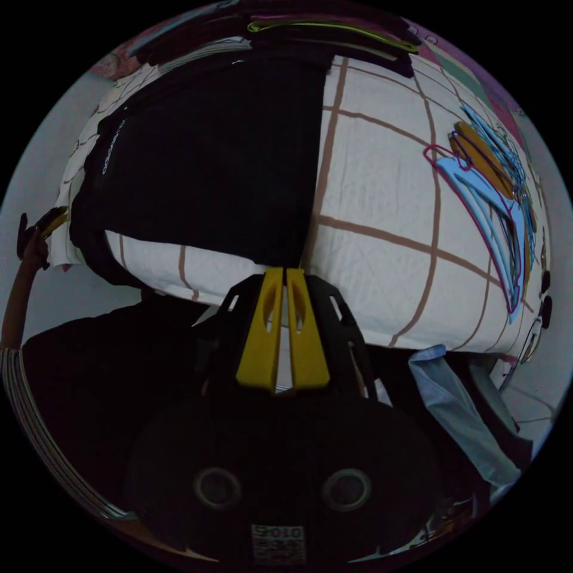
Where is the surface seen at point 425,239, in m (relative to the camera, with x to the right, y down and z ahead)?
(0.226, -0.083, 0.202)

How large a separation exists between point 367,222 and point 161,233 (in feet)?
1.103

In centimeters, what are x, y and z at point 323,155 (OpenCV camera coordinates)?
(6.0, -20.6, 20.0)

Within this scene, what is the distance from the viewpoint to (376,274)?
22.3cm

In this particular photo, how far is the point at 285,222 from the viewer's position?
214 mm

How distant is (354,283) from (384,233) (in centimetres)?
8.6

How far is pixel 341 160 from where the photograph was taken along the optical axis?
0.653 feet

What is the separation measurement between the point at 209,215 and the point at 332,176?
189mm

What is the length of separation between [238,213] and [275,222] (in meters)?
0.055

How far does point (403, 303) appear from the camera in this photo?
23.0 cm

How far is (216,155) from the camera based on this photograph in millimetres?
183

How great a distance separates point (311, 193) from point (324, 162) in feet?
0.199

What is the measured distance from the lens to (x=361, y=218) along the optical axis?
212 mm

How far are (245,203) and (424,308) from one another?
1.088 ft

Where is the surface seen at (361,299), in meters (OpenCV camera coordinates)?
(0.117, 0.011, 0.237)

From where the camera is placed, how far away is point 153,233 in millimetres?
235

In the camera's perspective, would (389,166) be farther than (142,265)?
No

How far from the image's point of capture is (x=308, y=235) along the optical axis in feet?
0.750

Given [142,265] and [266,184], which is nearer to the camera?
[266,184]

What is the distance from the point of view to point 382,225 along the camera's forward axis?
0.209 m

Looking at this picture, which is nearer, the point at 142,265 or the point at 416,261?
the point at 416,261
